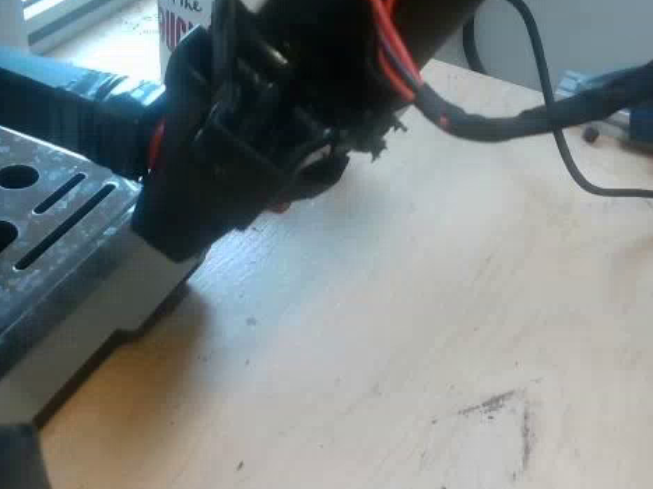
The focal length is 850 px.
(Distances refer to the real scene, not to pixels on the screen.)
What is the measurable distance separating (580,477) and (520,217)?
18.3 cm

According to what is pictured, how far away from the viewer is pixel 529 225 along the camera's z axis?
497mm

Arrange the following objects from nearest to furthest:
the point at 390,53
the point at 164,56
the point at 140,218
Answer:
the point at 390,53, the point at 140,218, the point at 164,56

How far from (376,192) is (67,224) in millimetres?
201

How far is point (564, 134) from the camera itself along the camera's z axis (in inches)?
22.93

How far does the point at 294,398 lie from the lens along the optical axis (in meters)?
0.376

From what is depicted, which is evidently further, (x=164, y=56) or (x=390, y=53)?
(x=164, y=56)

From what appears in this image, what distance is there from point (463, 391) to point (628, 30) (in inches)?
42.40

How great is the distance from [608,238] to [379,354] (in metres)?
0.176

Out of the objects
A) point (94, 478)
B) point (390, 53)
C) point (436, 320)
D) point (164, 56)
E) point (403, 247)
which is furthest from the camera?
point (164, 56)

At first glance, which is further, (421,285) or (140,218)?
(421,285)

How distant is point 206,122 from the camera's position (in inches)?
9.24

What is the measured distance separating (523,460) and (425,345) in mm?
74

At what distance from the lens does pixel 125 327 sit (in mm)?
373

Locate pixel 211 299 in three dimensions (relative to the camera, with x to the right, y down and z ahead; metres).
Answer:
(-0.057, 0.027, 0.419)

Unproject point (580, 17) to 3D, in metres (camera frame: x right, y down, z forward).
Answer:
(0.394, -0.351, 1.333)

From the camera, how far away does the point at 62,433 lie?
348mm

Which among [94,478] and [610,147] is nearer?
[94,478]

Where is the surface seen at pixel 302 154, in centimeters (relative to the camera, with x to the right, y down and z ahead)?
(-0.6, -2.5, 23.2)

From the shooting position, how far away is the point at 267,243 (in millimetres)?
458

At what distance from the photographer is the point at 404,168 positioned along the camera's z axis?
1.739 feet

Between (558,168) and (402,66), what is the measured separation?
1.188 ft

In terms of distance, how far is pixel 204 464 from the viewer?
1.129 feet
